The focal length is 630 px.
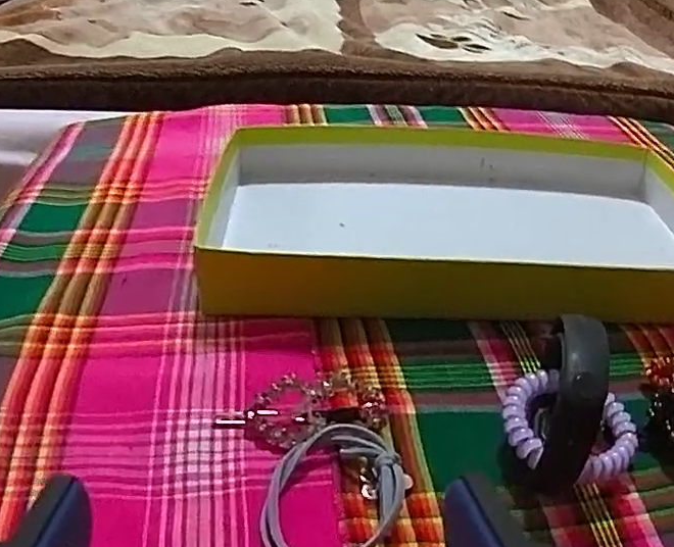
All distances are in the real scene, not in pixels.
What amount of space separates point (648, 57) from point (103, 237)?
112.1 cm

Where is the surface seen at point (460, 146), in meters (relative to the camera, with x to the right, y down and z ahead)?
(0.078, -0.080, 0.385)

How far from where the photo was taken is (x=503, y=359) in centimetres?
25.4

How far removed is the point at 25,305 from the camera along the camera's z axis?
269 mm

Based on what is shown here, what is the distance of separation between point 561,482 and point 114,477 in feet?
0.482

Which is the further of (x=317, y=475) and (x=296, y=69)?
(x=296, y=69)

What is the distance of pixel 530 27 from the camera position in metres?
1.193

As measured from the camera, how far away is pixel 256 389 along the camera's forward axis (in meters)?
0.234

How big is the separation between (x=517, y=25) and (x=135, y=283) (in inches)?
44.84

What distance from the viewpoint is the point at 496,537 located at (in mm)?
92

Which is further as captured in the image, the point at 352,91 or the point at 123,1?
the point at 123,1

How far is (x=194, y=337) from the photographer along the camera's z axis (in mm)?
258

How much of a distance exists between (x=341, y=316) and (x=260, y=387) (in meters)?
0.054

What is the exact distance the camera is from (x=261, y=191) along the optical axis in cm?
36.9

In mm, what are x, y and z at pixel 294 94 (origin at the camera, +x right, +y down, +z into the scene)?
(-41, -184, 625)

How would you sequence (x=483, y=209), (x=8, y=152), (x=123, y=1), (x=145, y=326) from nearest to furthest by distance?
(x=145, y=326)
(x=483, y=209)
(x=8, y=152)
(x=123, y=1)

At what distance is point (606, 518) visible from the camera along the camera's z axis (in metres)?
0.188

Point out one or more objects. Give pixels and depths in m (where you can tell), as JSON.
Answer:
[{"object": "black bangle", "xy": [576, 354]}, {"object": "rhinestone clip", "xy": [296, 409], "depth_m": 0.218}, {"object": "shallow yellow box", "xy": [479, 289], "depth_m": 0.263}, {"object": "purple coil tie", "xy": [617, 428]}, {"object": "grey hair tie", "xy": [324, 506]}]
